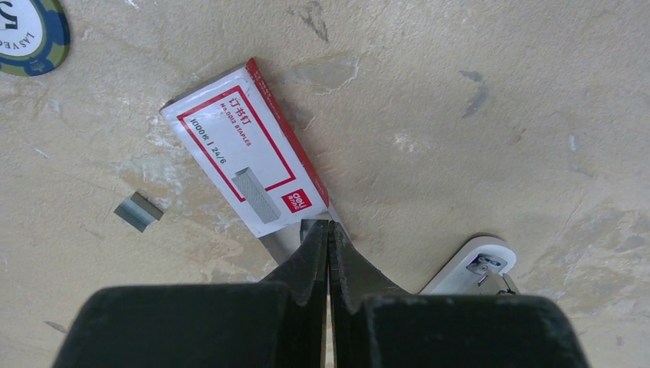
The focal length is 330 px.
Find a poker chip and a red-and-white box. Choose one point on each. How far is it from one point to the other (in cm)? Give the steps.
Poker chip: pixel (34, 30), depth ≈ 11.3 cm
Red-and-white box: pixel (226, 120), depth ≈ 12.1 cm
Offset in the image plane ≈ 7.0 cm
Depth offset = 12.1 − 11.3 = 0.8 cm
Total distance = √(offset in the image plane² + depth offset²) = √(7.0² + 0.8²) = 7.0 cm
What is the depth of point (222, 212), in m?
0.163
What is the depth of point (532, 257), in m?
0.190
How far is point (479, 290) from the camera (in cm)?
17.0
